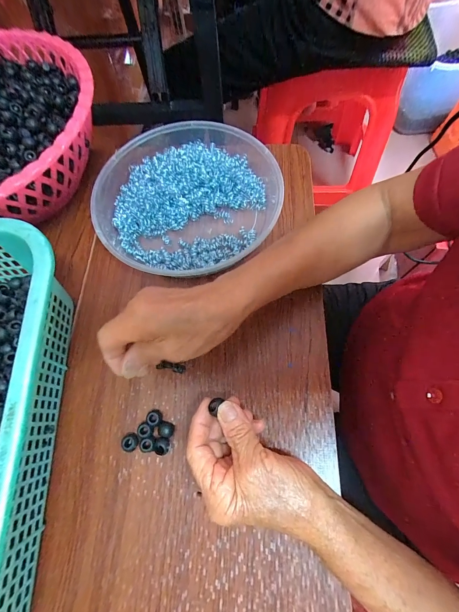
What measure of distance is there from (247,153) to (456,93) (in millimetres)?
1354

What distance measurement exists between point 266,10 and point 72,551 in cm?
75.8

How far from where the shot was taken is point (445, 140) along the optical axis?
1.080 m

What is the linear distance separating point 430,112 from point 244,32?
117.1cm

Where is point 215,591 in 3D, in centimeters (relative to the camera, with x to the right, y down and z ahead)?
(-1.2, 23.8, 23.5)

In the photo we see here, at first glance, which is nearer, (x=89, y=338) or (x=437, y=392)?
(x=437, y=392)

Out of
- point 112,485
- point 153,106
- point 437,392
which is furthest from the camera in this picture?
point 153,106

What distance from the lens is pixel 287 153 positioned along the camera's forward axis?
0.397m

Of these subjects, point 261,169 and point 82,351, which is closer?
point 82,351

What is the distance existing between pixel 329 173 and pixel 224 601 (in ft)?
4.327

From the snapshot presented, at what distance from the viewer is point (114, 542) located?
250mm

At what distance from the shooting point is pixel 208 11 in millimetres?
512

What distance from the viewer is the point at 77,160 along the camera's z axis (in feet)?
1.102

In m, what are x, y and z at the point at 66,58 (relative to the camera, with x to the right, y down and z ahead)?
(-0.216, -0.327, 0.371)

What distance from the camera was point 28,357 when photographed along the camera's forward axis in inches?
8.57

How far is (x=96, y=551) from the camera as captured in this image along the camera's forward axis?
0.249 m

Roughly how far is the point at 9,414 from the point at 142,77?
59.2 centimetres

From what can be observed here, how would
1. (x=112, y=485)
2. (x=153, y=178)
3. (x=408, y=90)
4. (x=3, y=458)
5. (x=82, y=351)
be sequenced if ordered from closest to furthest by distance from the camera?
(x=3, y=458) < (x=112, y=485) < (x=82, y=351) < (x=153, y=178) < (x=408, y=90)

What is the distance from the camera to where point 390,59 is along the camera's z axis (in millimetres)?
580

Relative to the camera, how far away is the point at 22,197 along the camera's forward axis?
0.303 metres

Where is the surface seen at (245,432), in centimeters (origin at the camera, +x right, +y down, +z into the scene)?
(1.3, 10.1, 22.3)

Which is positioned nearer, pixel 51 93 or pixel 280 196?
pixel 280 196

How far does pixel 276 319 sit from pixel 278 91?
2.093 feet
